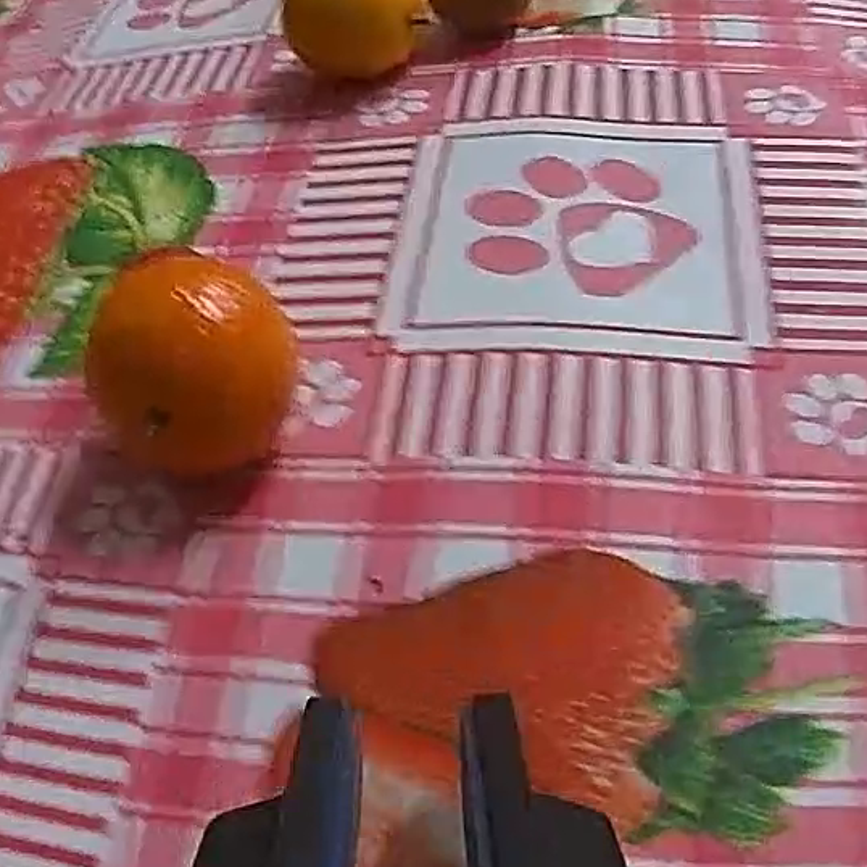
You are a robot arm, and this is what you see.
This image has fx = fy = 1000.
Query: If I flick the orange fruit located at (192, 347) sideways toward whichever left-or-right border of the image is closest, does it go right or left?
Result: Left
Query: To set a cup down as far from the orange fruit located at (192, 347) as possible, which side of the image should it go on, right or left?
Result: Right
